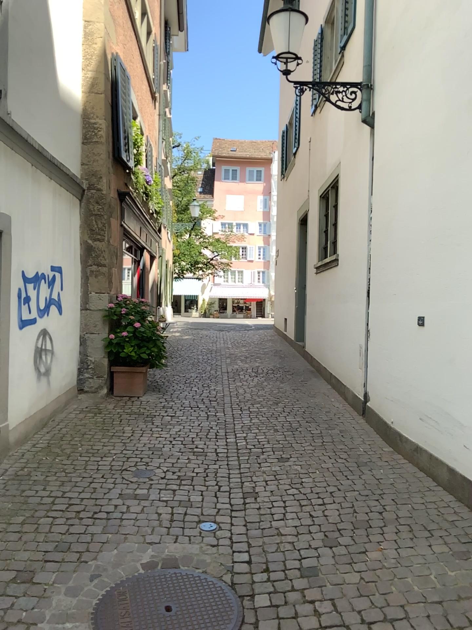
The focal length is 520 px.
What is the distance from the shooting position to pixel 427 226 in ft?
13.8

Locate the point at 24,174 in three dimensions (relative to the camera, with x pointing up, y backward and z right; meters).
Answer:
(1.26, -4.77, -1.94)

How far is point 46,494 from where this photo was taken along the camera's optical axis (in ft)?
12.2

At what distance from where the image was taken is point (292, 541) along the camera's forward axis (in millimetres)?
3174

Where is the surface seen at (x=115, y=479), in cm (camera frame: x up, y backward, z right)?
(-128, -403, -94)

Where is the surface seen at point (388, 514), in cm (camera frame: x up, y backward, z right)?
(-133, -346, 100)

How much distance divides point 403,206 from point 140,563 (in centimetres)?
359

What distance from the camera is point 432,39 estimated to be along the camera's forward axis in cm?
418

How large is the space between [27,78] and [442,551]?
504 cm

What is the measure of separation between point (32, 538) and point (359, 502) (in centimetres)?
215

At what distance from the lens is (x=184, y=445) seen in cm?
490

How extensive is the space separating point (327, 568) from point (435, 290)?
2237 millimetres

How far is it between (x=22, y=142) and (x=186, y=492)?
10.7 feet

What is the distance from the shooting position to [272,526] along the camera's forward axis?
3.37 m

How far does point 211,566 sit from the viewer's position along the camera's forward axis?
2.94 metres

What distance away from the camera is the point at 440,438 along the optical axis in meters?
3.90

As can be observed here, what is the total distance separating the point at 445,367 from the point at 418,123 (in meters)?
2.08

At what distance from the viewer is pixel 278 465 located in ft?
14.5
